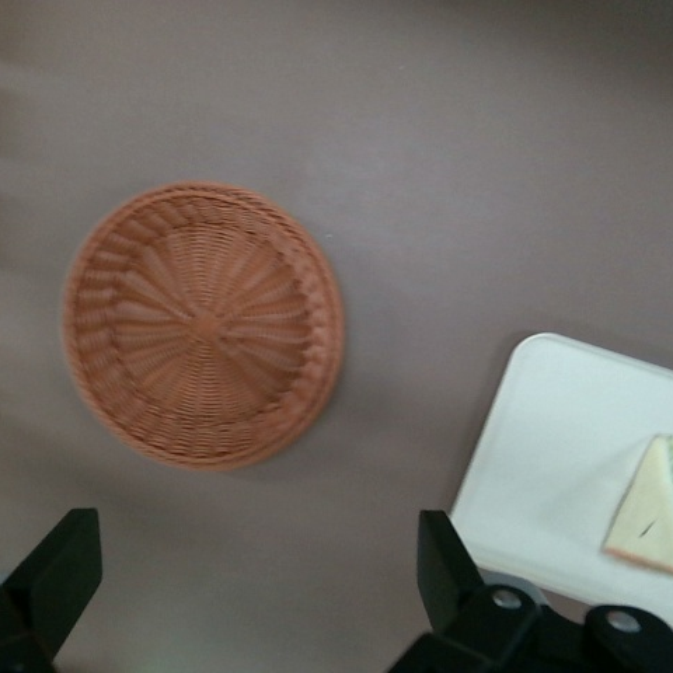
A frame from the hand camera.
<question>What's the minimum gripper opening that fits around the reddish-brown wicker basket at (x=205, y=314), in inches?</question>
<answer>~11.5 in</answer>
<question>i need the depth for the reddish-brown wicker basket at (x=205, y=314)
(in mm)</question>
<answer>~587 mm</answer>
